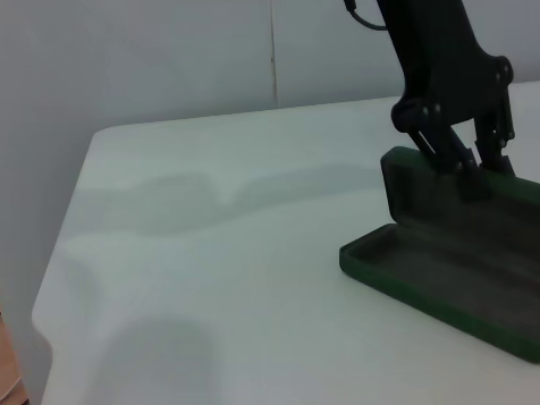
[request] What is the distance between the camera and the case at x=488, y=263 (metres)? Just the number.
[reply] 0.502
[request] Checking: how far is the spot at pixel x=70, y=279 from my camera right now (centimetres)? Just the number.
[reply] 53.2
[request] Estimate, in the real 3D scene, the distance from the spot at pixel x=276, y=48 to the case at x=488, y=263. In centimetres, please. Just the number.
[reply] 44.6
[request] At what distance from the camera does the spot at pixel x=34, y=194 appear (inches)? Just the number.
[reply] 34.6
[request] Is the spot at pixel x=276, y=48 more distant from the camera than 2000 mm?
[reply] nope
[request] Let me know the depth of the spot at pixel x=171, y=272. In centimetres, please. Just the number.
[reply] 53.5
